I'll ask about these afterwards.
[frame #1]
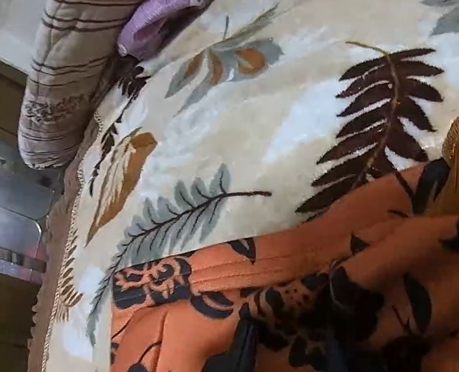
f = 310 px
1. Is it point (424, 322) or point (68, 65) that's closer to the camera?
Point (424, 322)
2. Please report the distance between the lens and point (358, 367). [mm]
About 70 millimeters
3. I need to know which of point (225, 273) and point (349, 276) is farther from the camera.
Point (225, 273)
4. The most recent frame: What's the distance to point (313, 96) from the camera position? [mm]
About 190 millimeters
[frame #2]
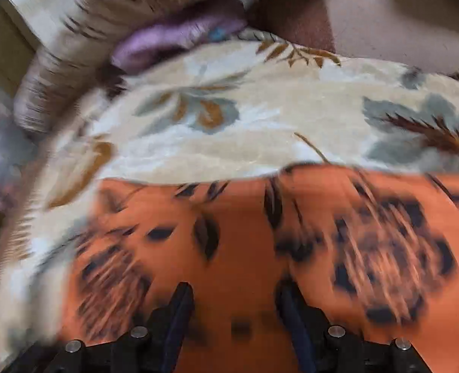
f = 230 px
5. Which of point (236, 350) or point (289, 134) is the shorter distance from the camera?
Point (236, 350)
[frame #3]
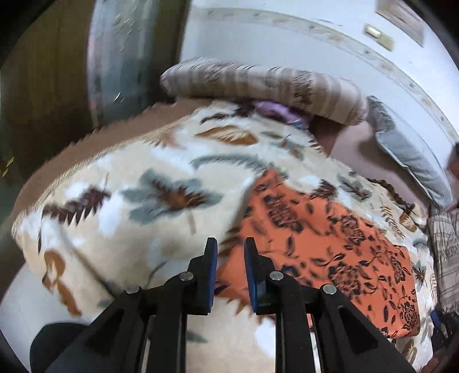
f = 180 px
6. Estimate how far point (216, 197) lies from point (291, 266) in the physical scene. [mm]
About 162 millimeters
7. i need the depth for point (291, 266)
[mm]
About 214 millimeters
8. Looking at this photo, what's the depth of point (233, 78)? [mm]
About 467 millimeters
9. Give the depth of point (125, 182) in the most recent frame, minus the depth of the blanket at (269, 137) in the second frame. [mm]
72 millimeters
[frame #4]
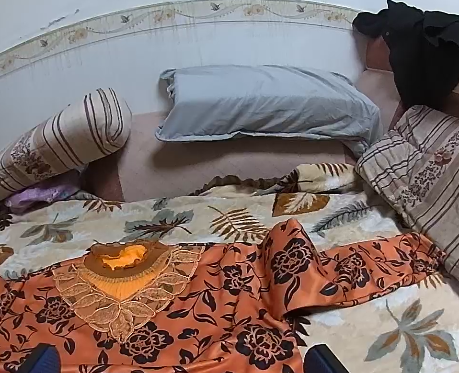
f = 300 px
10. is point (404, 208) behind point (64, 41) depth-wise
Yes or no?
No
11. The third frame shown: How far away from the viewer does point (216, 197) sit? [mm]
About 295 millimeters
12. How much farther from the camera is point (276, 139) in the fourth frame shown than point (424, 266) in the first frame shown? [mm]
692 millimeters
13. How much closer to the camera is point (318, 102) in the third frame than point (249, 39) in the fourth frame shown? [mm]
514 millimeters
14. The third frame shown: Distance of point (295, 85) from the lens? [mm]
About 413 millimeters
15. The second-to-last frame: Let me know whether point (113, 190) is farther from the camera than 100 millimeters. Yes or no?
Yes
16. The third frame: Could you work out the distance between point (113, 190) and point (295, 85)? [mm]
About 528 millimeters
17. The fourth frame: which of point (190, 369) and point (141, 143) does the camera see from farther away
Point (141, 143)
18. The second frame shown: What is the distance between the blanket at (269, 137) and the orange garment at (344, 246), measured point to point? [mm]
About 114 millimeters
